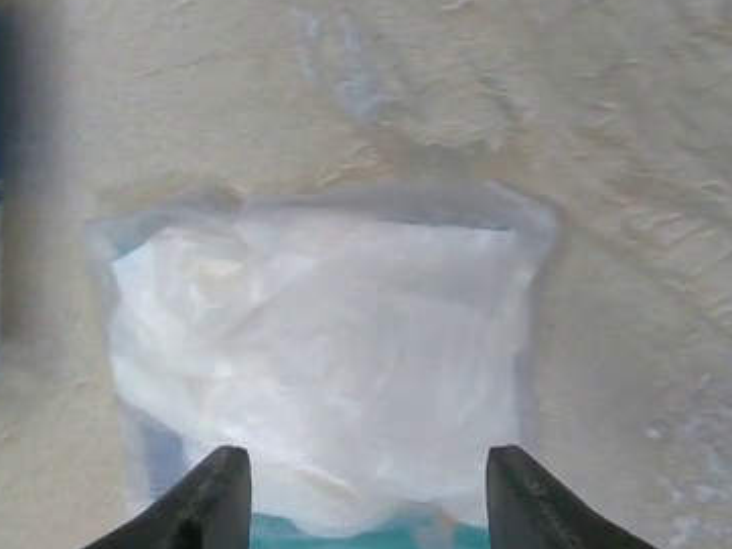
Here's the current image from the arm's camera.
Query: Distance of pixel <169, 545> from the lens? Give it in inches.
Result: Pixel <169, 545> appears at a camera distance of 3.7 in.
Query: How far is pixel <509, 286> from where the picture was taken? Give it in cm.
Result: Pixel <509, 286> has a depth from the camera of 18.4 cm.
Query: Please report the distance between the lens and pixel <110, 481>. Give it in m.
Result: The estimated depth of pixel <110, 481> from the camera is 0.204 m.
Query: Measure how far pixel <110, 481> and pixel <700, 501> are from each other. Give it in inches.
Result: The straight-line distance between pixel <110, 481> and pixel <700, 501> is 5.5 in.
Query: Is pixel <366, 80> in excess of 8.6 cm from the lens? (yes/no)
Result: Yes.
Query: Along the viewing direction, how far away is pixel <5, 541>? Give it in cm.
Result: The distance between the lens and pixel <5, 541> is 21.2 cm.
